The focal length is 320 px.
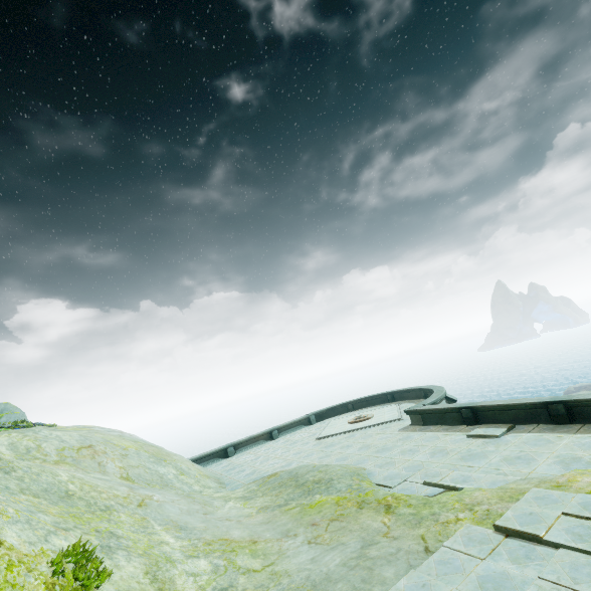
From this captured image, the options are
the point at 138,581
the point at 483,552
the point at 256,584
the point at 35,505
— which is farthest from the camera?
the point at 35,505

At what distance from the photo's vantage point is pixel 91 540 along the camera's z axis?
6.28 meters

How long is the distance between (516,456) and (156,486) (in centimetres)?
1369

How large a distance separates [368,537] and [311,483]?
4715mm

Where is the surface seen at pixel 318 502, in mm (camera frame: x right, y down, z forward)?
(694, 6262, 9497)

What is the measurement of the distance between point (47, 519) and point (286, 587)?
4784 mm

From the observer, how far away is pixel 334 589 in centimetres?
549

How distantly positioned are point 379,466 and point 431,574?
26.4 ft

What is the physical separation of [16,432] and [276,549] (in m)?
12.6

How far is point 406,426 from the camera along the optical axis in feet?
57.9

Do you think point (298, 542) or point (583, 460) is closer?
point (298, 542)

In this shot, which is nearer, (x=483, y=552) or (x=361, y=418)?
(x=483, y=552)

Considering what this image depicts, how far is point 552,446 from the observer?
1000cm

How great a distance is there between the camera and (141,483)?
520 inches

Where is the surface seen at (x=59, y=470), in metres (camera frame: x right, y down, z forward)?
(-6.50, 4.92, 8.89)

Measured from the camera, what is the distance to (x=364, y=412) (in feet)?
83.1

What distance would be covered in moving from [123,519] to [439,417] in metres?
14.2

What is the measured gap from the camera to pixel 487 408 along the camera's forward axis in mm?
13796

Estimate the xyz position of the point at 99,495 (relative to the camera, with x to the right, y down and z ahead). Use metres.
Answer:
(-5.15, 5.32, 8.43)

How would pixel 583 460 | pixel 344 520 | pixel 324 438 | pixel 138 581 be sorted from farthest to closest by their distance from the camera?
pixel 324 438, pixel 583 460, pixel 344 520, pixel 138 581

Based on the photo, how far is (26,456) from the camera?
38.5 feet

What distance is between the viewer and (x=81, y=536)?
5717mm

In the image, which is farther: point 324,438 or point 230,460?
point 230,460
